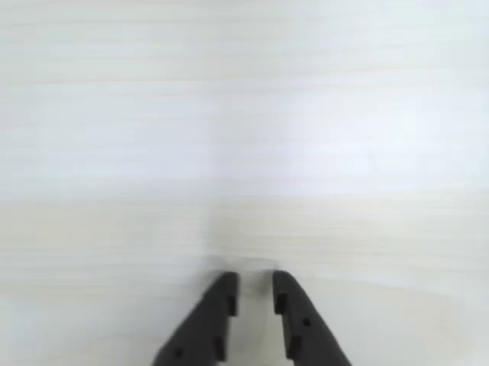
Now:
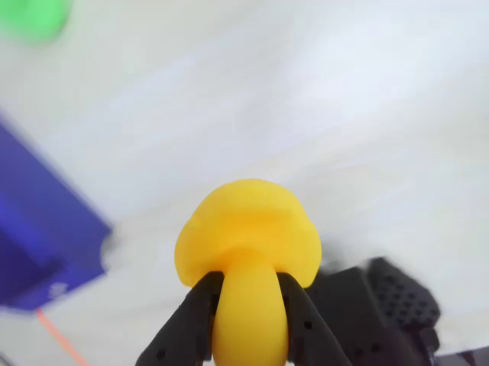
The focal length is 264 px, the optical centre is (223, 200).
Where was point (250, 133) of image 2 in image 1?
[252, 88]
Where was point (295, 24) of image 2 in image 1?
out of view
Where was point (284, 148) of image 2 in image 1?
[298, 135]
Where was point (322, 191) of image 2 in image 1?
[333, 232]
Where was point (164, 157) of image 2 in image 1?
[90, 67]
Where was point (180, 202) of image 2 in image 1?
[84, 157]
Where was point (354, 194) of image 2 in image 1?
[383, 257]
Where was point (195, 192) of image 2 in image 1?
[117, 150]
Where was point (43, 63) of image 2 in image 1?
out of view
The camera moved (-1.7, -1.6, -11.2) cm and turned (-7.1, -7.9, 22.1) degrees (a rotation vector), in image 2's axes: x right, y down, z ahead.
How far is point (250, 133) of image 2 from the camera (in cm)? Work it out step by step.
Same point in image 1: (252, 88)
Lens distortion: small
Corrected for the turn = (252, 88) rotated by (7.1, 7.9, -22.1) degrees = (237, 36)
Disparity in y = 36 - 133 = -97 px
Pixels from centre = 36 - 200 = -164 px
Depth = (focal length * move down - pixels from centre * move ahead) / disparity = (264 * (-1.6) - (-164) * (-11.2)) / (-97) = (-422.4 - 1836.8) / (-97) = -2259.2 / (-97) = 23.3 cm
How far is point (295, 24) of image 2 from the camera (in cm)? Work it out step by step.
Same point in image 1: out of view, so can't triangulate
Depth: about 19.9 cm
